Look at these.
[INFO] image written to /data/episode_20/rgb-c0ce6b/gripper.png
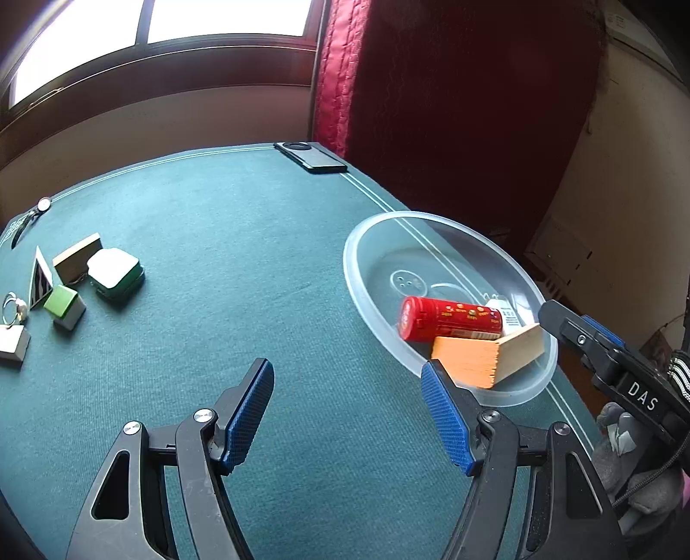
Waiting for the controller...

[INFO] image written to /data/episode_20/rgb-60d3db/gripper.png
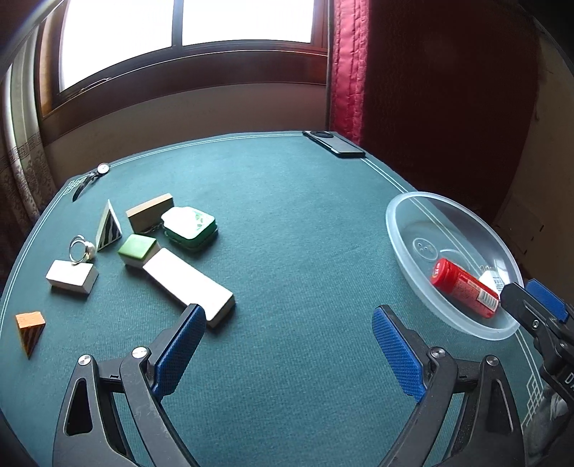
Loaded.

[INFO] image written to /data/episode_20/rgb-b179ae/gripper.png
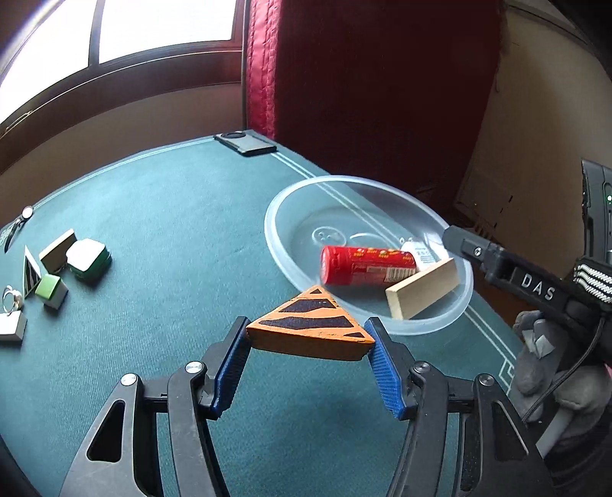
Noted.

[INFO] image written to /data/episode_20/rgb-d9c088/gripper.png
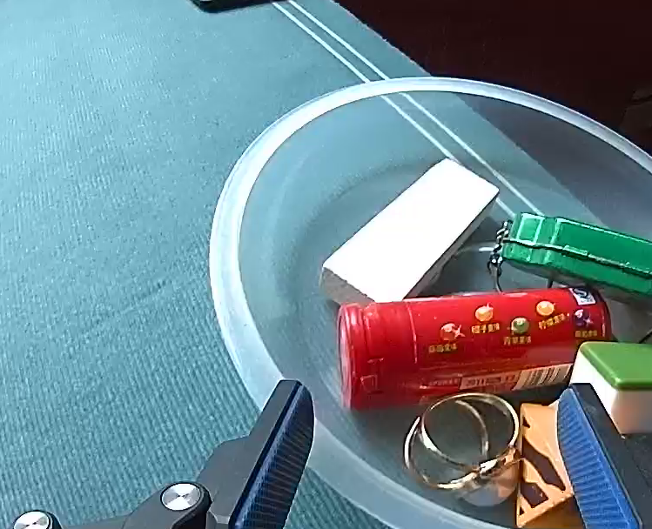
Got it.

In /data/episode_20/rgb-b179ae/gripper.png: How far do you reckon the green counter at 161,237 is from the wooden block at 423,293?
10.8 inches

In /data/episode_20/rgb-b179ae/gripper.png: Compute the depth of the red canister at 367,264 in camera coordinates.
7.8 inches

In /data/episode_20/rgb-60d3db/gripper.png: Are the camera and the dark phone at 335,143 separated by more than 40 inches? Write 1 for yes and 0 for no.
0

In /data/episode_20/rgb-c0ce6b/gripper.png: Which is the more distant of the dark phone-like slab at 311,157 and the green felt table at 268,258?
The dark phone-like slab

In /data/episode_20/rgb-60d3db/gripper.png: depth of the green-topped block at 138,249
7.1 inches

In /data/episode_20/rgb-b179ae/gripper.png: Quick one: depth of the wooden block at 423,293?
7.5 inches

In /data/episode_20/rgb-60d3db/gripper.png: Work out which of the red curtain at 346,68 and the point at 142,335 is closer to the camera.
The point at 142,335

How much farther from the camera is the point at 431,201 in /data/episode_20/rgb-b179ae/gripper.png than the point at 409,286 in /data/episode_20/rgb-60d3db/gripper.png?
42.1 inches

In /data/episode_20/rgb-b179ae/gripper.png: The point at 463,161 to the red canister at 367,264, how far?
66.3 inches

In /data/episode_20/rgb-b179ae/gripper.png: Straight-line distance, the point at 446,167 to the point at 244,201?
53.5 inches

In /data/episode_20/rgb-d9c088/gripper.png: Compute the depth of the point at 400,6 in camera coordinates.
20.5 inches

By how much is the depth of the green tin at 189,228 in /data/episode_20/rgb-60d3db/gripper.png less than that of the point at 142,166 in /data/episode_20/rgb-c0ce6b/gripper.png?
5.1 inches

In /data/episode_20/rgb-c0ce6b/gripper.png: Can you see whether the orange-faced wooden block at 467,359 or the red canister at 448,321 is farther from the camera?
The red canister

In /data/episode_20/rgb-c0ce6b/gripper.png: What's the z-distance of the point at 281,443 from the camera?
5.2 inches

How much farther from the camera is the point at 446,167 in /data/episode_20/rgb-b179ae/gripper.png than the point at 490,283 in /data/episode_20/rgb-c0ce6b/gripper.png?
34.4 inches

